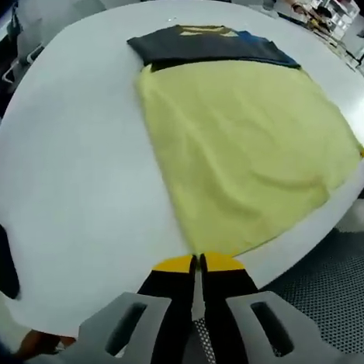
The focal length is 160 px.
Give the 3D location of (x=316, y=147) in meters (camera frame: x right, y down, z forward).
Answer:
(0.178, -0.048, 0.163)

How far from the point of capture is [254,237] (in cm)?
12.8

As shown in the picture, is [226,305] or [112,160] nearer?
[226,305]

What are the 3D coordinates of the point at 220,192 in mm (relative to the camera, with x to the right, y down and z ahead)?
(34, 9, 140)

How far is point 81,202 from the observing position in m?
0.134

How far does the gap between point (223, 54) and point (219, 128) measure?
0.167m

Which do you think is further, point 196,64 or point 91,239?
point 196,64

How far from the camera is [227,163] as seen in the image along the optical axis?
14.9 cm

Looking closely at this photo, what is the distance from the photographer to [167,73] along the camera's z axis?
0.188 m

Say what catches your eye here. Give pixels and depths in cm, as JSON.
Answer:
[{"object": "yellow garment", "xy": [243, 150], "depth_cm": 15.4}, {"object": "dark folded shirt", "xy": [204, 45], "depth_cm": 21.5}]

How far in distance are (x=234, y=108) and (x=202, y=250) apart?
15.6 cm

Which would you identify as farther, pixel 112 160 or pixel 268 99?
pixel 268 99

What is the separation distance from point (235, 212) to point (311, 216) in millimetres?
93

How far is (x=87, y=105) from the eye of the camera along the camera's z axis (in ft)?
0.562

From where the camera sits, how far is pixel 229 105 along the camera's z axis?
0.173 meters

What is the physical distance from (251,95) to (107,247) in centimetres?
23.6

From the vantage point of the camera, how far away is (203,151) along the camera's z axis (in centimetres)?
15.2

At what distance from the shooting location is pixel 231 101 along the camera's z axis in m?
0.175
